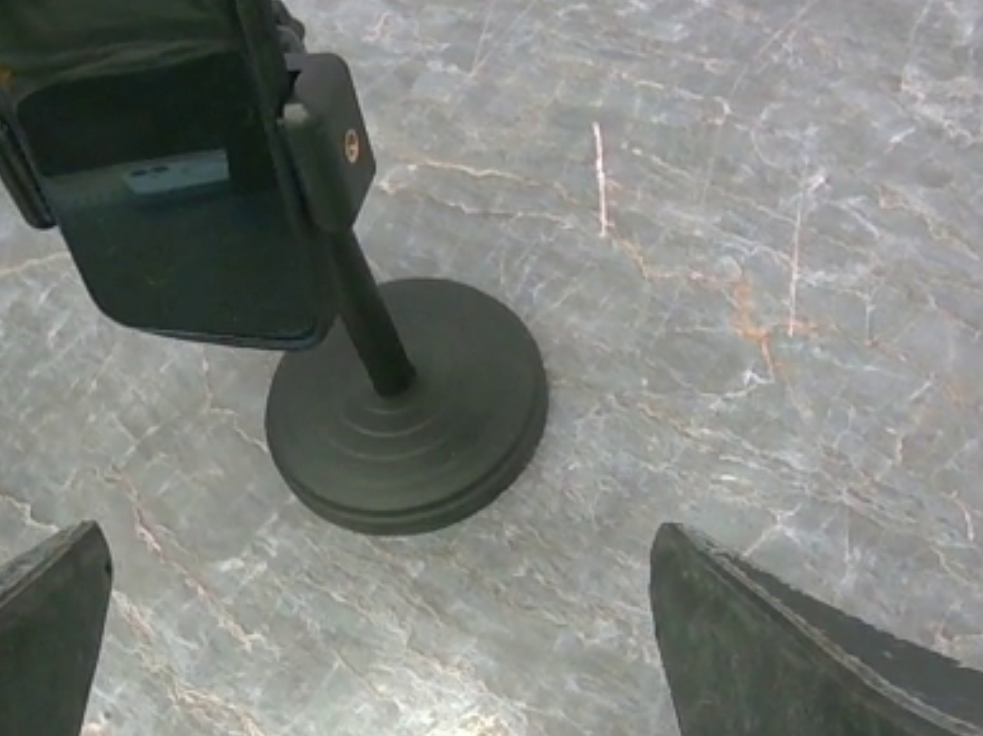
What's the remaining forward stroke to the phone stand at column 410, row 420 in inches? Use a full sentence.
Answer:
The along-axis distance from the fingertips to the phone stand at column 410, row 420 works out to 6.2 inches.
How far must the arm move sideways so the gripper is aligned with the phone stand at column 410, row 420 in inches? Use a full sentence.
Answer:
The arm's lateral step to align the jaws with the phone stand at column 410, row 420 is 0.4 inches to the right.
